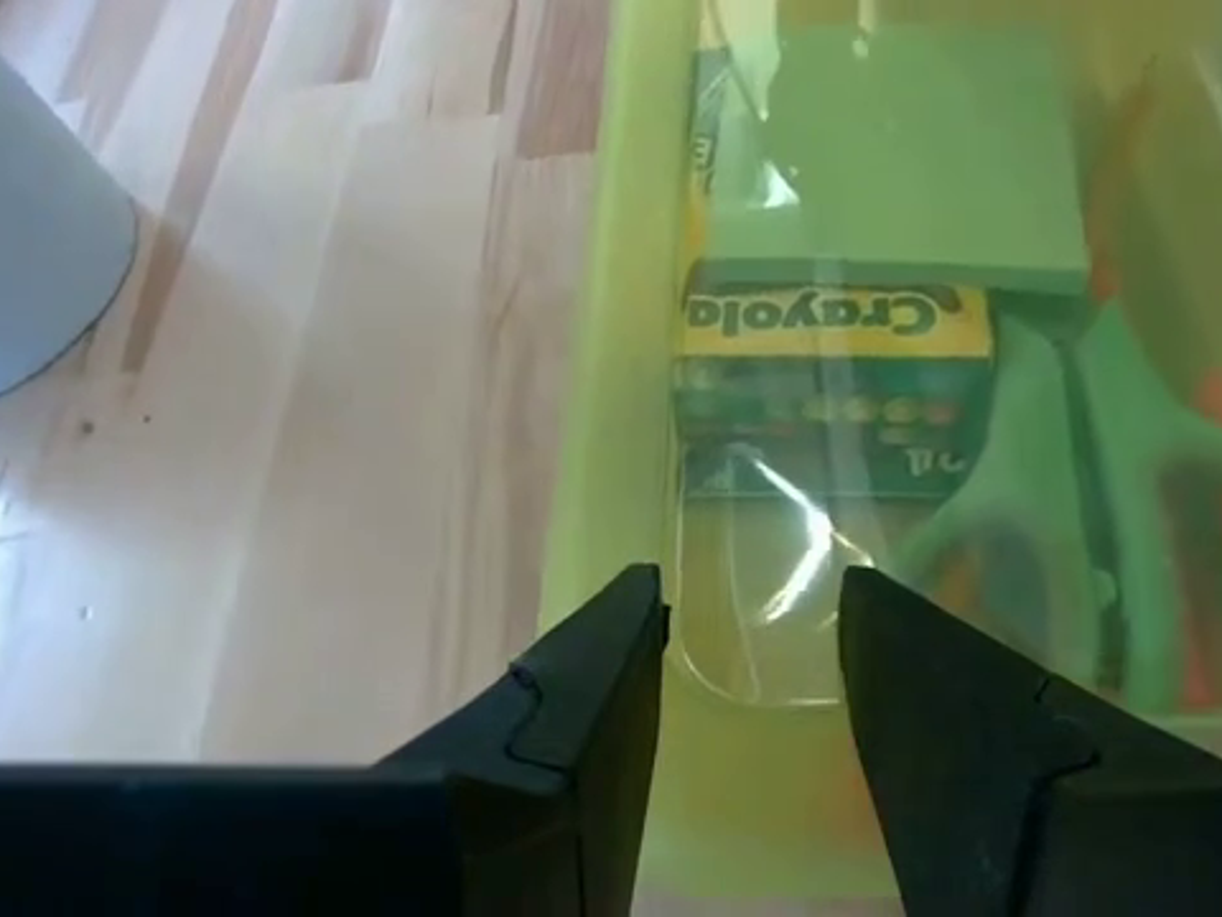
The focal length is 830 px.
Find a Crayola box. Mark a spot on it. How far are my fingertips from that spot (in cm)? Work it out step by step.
Where the fingertips would meet: at (767, 610), depth ≈ 11.0 cm
Crayola box: at (833, 370), depth ≈ 17.7 cm
Ahead = object depth − fingertip depth = 17.7 − 11.0 = 6.7 cm
Right of the fingertips ≈ 2.0 cm
Down from the fingertips ≈ -3.9 cm
Straight-line distance = √(ahead² + right² + down²) = √(6.7² + 2.0² + (-3.9)²) = 8.0 cm
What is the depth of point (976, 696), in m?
0.070
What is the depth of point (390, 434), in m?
0.193
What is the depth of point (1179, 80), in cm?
20.6
